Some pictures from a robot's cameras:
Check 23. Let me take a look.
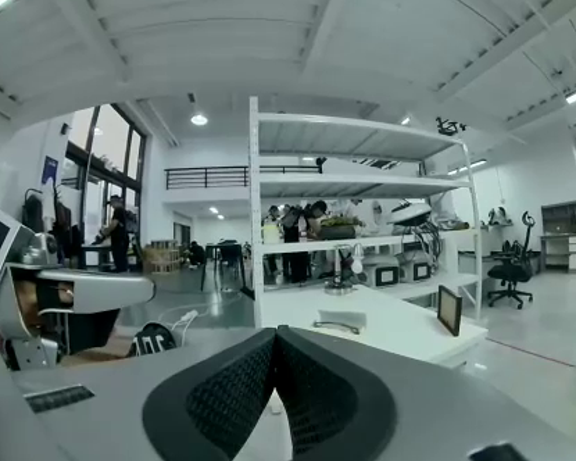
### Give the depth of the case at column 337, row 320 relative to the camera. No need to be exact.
0.6 metres.

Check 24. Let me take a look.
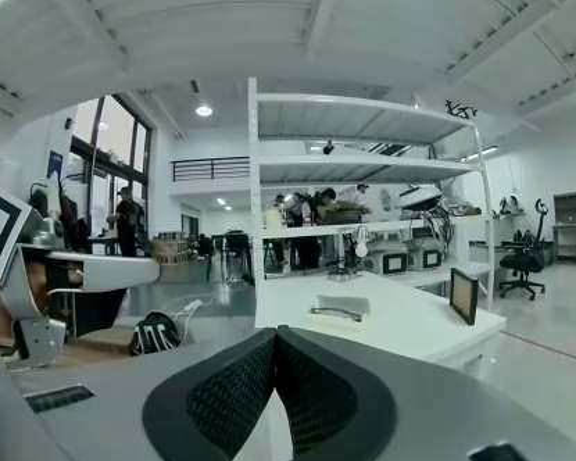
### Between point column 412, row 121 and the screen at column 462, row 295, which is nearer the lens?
The screen at column 462, row 295.

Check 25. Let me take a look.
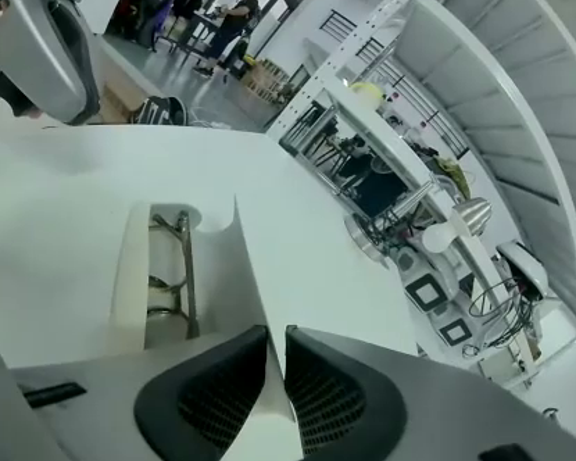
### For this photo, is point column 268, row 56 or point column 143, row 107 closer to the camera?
Point column 143, row 107.

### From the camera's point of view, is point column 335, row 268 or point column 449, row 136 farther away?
Point column 449, row 136.

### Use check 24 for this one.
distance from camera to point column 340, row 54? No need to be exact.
1.8 metres.

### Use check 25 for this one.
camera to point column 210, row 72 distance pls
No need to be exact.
2.8 metres.

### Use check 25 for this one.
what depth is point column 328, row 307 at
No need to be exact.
0.3 metres.

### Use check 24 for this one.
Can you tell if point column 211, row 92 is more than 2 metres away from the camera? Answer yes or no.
Yes.

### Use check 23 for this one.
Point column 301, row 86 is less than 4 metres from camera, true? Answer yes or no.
Yes.

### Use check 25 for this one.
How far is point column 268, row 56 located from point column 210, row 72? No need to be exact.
2.9 metres.

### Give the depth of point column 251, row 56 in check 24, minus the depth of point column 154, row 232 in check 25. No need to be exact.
1.5 metres.

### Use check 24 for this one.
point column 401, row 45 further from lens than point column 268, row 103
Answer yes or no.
Yes.

